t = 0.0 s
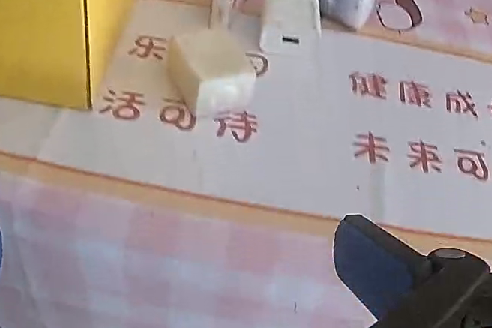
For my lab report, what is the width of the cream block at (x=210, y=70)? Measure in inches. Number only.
2.2

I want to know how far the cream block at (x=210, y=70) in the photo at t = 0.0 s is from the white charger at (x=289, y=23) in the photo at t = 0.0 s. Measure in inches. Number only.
3.5

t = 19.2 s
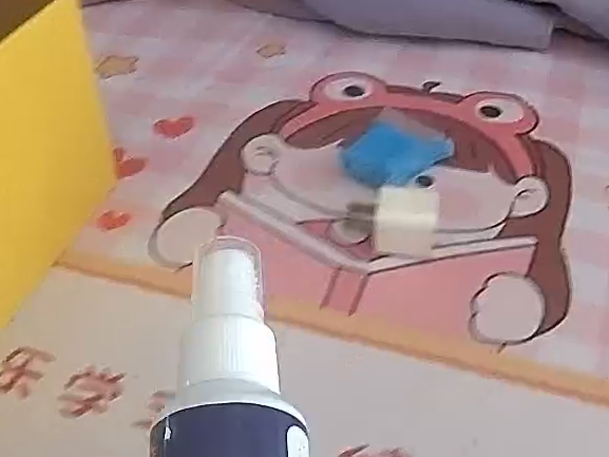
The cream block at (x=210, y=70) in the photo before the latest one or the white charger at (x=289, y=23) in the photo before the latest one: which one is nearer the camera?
cream block

